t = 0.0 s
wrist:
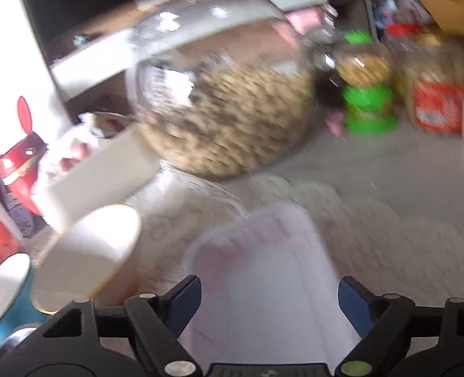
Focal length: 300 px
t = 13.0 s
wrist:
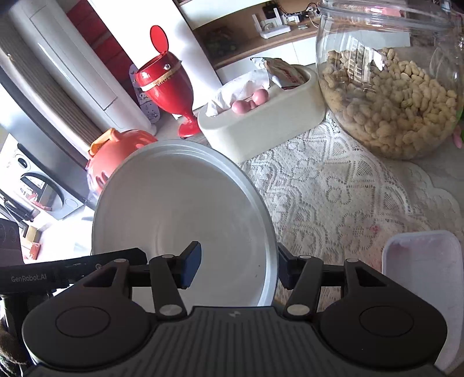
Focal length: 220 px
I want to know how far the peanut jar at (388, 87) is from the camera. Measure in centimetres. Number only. 22.6
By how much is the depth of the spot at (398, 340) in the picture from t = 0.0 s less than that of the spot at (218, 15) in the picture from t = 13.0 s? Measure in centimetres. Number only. 93.0
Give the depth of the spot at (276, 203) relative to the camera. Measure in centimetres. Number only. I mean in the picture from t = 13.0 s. 33.9
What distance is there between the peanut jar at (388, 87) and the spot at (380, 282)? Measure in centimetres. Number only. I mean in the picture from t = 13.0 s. 30.4
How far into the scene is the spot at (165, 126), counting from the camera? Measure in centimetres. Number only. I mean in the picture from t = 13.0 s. 158.6
